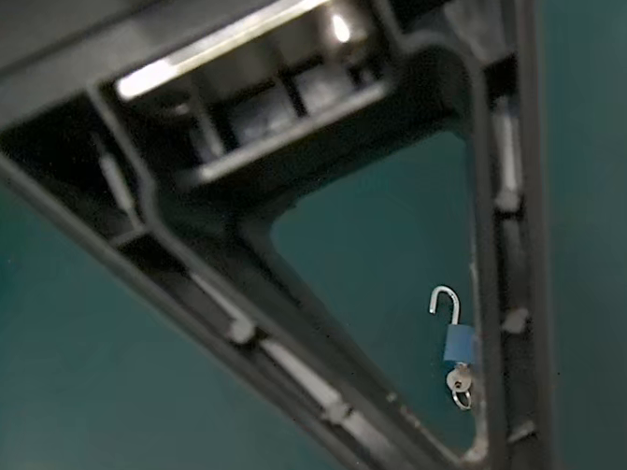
- Distance from camera to the point at <62, 322> minus distance to the point at <458, 34>: what is it (meters)? No need to be exact. Number only.
= 0.30
- The point at <126, 182> is how far from the point at <91, 442> (meters)? No need to be exact. Number only.
= 0.29
- Based on this photo, what's the distance between the point at <147, 104> and the point at <62, 322> (meters)? No need to be exact. Number only.
= 0.32
- Say how far the point at <141, 138> is from the point at <458, 34>. (Unit: meters) No need to be exact. Number only.
= 0.04
- Which has more distance from the camera: the point at <91, 442> or the point at <141, 138>?
= point at <91, 442>
